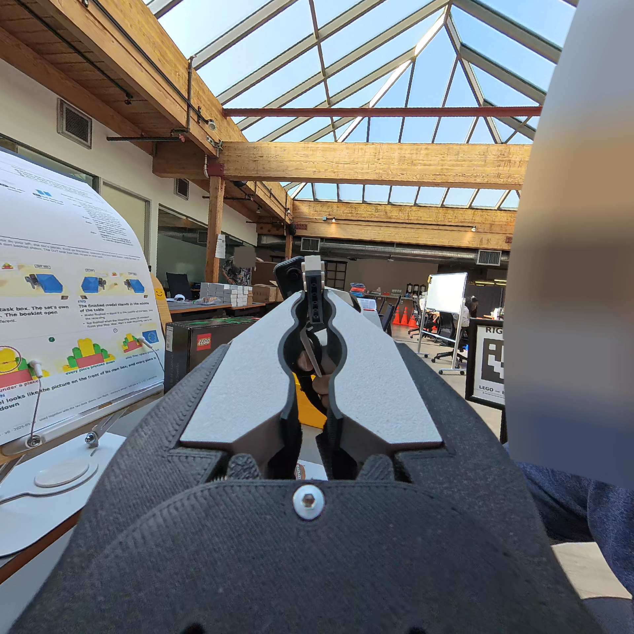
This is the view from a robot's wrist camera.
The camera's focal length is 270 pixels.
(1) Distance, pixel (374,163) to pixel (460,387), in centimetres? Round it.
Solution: approx 359 centimetres
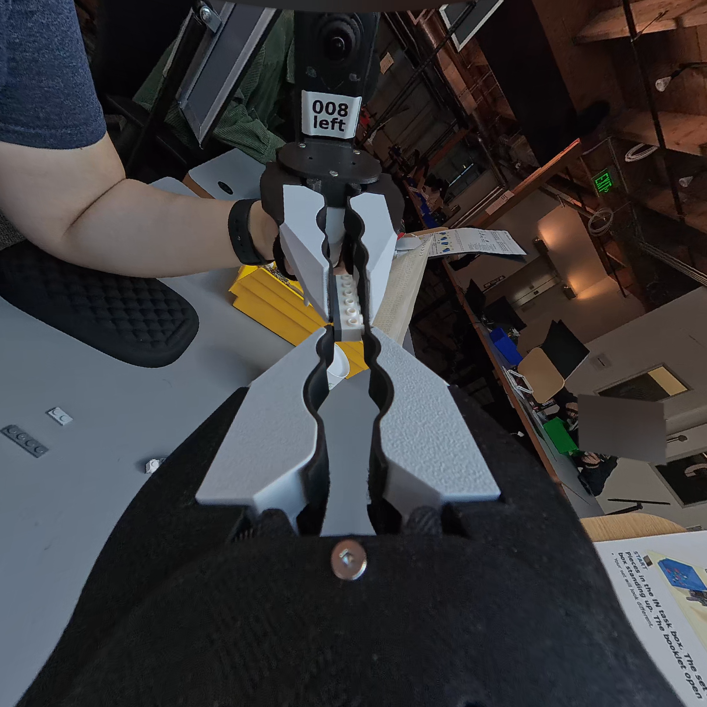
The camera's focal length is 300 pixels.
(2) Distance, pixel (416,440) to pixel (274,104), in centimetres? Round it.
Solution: approx 126 centimetres
